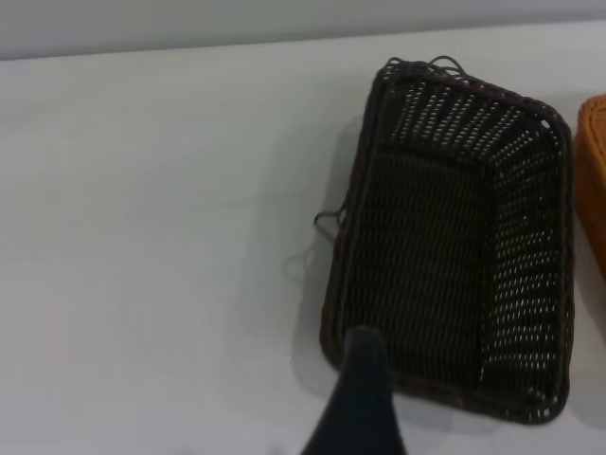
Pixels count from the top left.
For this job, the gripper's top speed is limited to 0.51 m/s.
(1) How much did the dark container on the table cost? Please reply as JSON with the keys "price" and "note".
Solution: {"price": null, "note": "The price can't be told from the photo."}
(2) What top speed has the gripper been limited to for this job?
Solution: The gripper's top speed is limited to 0.51 m/s.
(3) camera to point (124, 150) distance pls
Give it in m. Answer in JSON.
Solution: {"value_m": 0.571}
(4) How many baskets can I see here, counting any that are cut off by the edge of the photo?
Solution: Two baskets
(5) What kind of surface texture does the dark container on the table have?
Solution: It has a woven, wicker-like texture.
